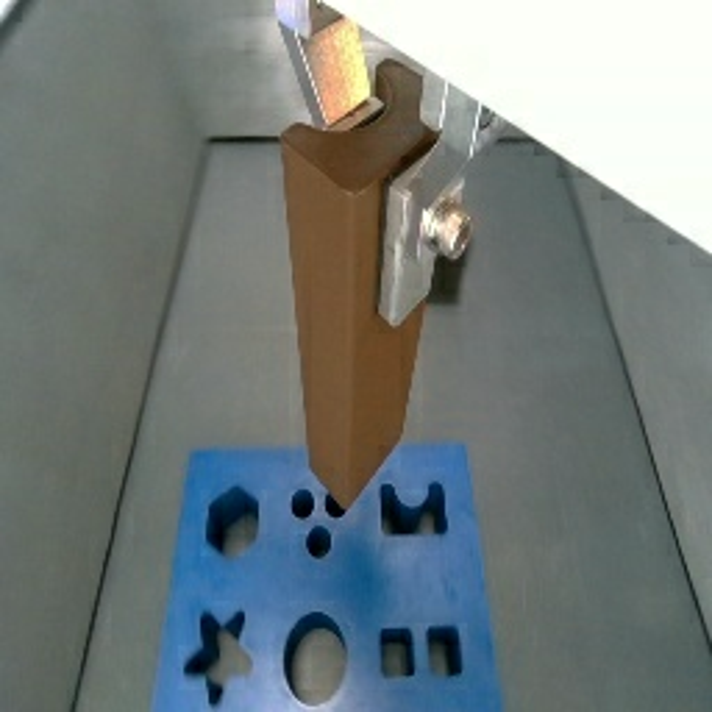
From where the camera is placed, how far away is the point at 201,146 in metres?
0.61

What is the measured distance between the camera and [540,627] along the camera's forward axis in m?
0.35

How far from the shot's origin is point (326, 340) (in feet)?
0.51

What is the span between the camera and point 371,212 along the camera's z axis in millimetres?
116

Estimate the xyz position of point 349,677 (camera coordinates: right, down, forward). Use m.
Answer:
(0.001, 0.160, 0.290)

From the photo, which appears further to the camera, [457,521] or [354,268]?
[457,521]

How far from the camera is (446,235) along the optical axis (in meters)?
0.11

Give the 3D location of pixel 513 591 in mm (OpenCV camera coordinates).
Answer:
(138, 145, 361)

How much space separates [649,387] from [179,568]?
1.467ft

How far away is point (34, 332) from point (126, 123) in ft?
0.77

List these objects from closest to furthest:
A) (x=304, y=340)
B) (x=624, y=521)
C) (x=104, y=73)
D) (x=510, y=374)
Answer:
(x=304, y=340), (x=624, y=521), (x=510, y=374), (x=104, y=73)

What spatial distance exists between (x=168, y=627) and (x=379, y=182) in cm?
29.1

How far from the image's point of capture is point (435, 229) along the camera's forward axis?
11.3cm

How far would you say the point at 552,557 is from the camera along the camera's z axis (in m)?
0.37

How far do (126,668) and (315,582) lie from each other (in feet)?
0.53

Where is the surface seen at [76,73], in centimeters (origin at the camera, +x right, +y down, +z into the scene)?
(-29.7, -23.5, 47.2)

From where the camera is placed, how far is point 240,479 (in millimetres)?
350

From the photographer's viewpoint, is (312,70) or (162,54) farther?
(162,54)

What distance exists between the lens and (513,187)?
22.73 inches

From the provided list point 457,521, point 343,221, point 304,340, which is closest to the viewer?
point 343,221

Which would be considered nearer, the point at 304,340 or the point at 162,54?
the point at 304,340

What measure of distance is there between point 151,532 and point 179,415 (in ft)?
0.29

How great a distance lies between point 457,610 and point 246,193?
45.3 centimetres
